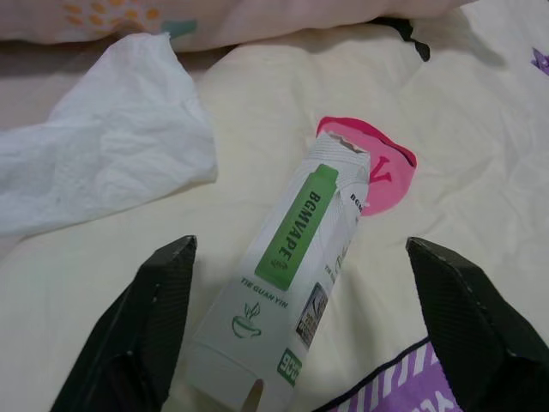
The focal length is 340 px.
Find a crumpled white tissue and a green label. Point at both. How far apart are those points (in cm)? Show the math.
Crumpled white tissue: at (103, 172), depth ≈ 14.9 cm
Green label: at (297, 227), depth ≈ 15.6 cm
Difference across the image ≈ 9.1 cm
Depth difference = 15.6 − 14.9 = 0.7 cm
Total distance = √(difference across the image² + depth difference²) = √(9.1² + 0.7²) = 9.1 cm
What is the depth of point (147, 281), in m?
0.078
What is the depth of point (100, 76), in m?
0.188
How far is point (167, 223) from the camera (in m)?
0.158
